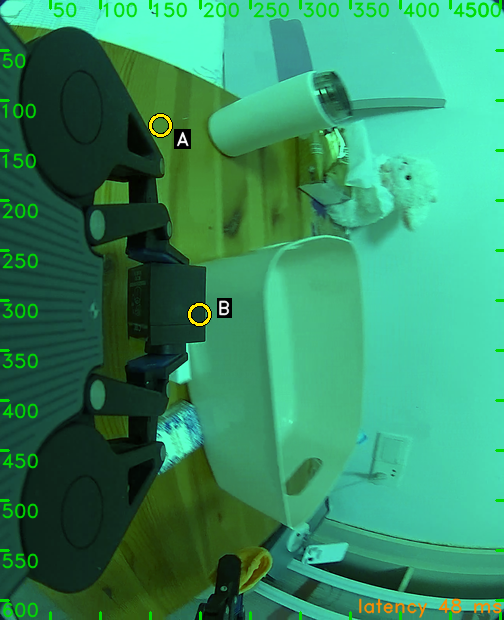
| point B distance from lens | 13.9 centimeters |
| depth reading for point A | 23.5 centimeters |
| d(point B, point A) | 22.0 centimeters |
